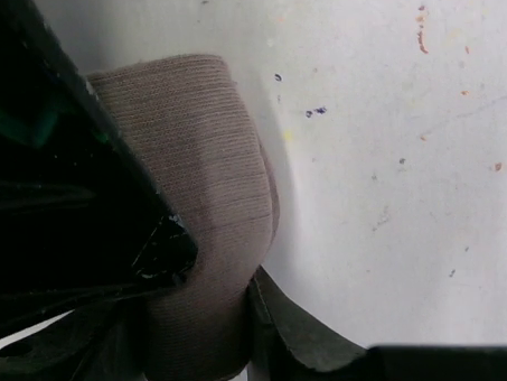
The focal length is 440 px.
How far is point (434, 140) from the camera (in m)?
0.140
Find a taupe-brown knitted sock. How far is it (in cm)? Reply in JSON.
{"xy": [178, 110], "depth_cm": 10.3}
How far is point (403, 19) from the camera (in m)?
0.129
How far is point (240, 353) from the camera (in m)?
0.115
